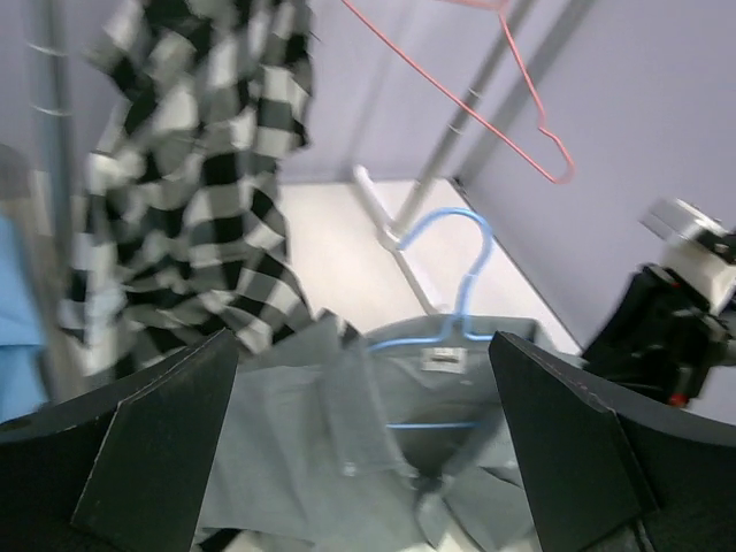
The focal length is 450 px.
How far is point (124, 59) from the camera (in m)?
0.348
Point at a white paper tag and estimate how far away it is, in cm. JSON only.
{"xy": [441, 359], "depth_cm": 34.8}
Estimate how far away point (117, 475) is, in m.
0.078
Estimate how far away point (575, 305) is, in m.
0.954
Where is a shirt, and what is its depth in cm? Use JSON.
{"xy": [182, 236], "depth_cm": 45.0}
